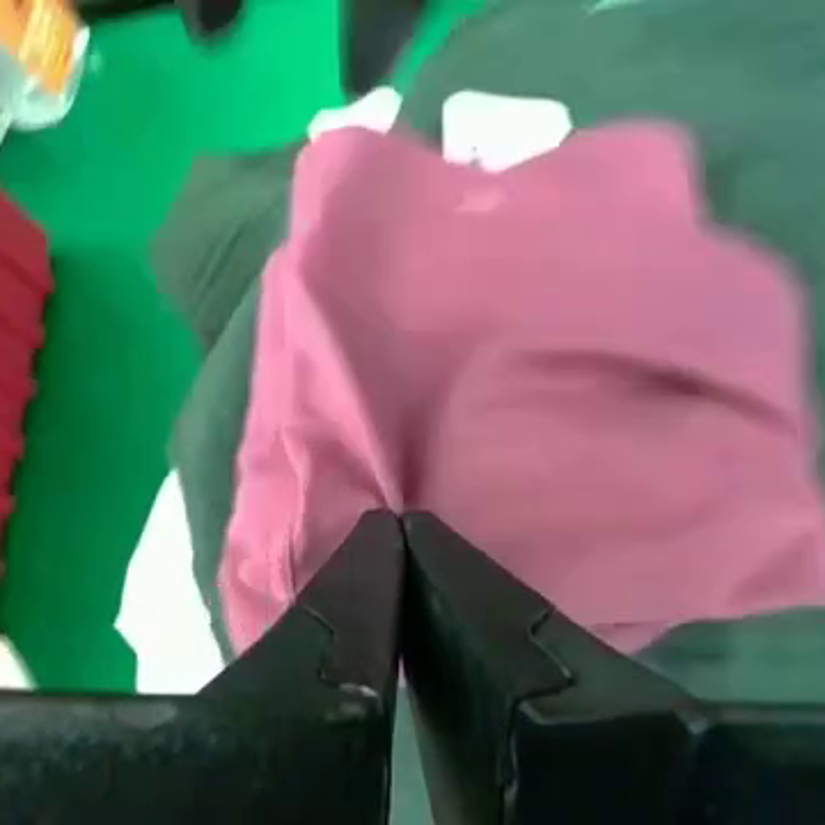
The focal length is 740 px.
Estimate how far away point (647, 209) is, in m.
0.164
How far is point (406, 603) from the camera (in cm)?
9.0
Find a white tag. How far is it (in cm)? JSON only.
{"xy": [503, 129], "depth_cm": 22.5}
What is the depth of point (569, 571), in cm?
12.8
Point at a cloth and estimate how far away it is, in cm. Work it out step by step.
Pixel: (528, 379)
Endpoints: (253, 386), (805, 386)
Span in pixels = 805 − 253 = 552 px
True span ≈ 11.0 cm
Depth = focal length × true span / span in pixels = 740 × 11.0 / 552 = 14.7 cm
